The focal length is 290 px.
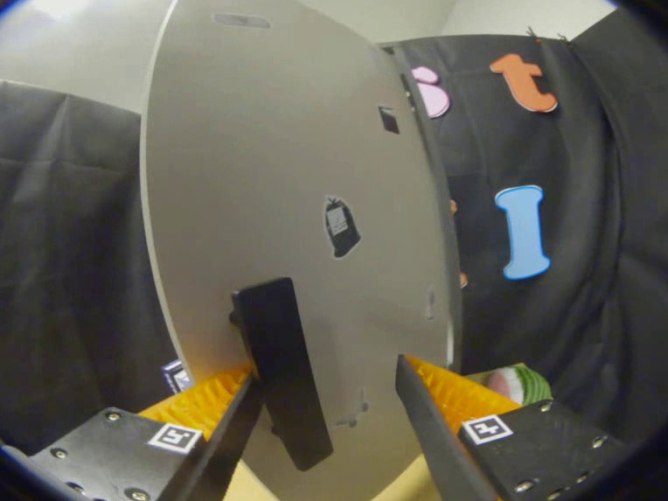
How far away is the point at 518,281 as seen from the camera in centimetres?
72.2

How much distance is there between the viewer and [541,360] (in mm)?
709

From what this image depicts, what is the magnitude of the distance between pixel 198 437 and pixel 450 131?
0.89m

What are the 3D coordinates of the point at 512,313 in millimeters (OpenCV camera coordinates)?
(552, 222, 742)

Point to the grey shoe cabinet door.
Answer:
[278, 188]

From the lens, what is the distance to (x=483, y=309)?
782 millimetres

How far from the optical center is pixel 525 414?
68mm

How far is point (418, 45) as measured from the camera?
0.69m

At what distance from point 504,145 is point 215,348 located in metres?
0.86

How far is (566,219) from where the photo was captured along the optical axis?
617 millimetres

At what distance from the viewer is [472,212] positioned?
74.9 centimetres

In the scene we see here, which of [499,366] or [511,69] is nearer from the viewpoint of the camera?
[511,69]

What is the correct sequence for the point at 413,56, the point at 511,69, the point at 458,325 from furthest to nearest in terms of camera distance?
the point at 413,56, the point at 511,69, the point at 458,325

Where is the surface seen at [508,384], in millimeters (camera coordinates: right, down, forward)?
(415, 363, 516)

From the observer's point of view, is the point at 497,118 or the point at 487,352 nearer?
the point at 497,118

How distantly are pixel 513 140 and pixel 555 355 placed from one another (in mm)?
798

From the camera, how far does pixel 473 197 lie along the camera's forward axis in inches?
29.08

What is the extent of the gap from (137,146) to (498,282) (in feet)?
4.35
